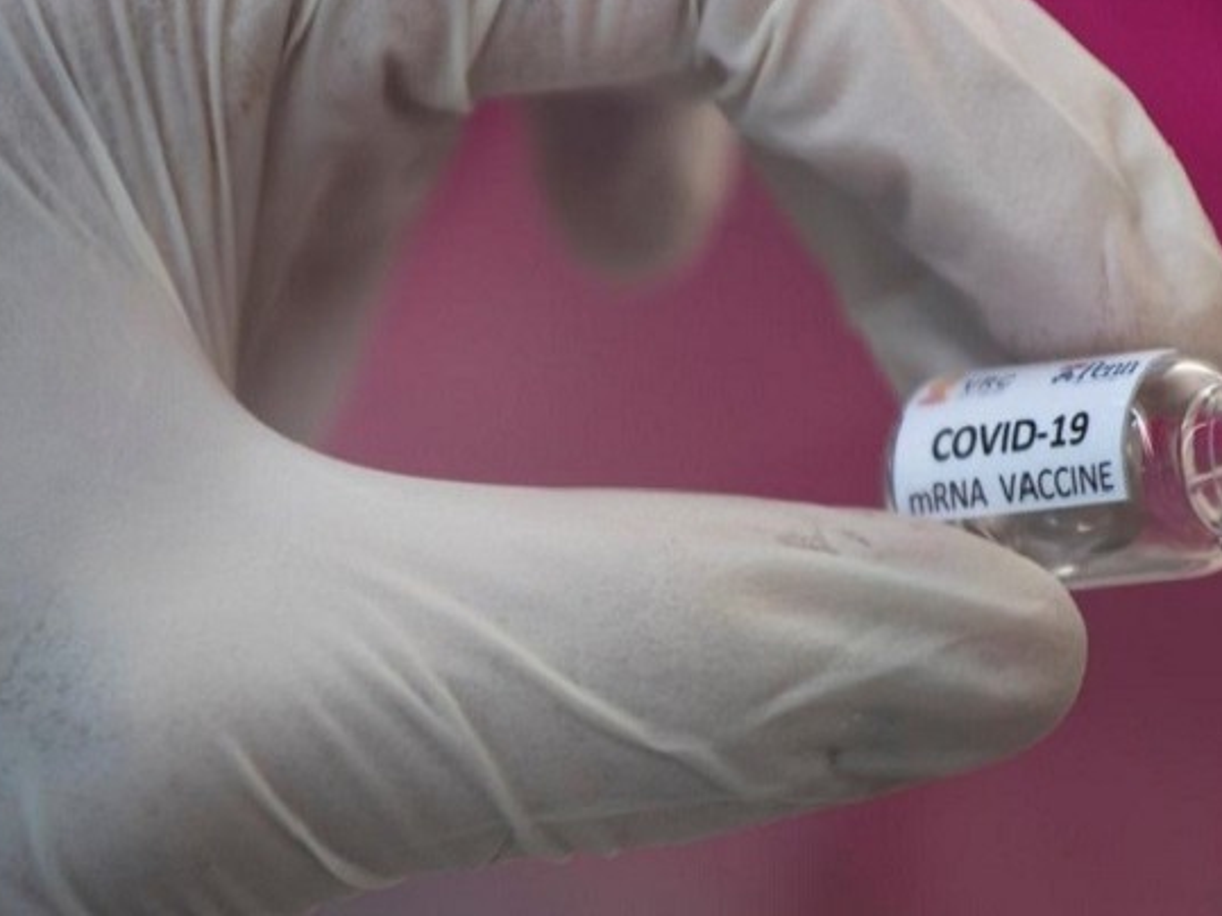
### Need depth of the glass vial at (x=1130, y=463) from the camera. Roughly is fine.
approx. 213 millimetres

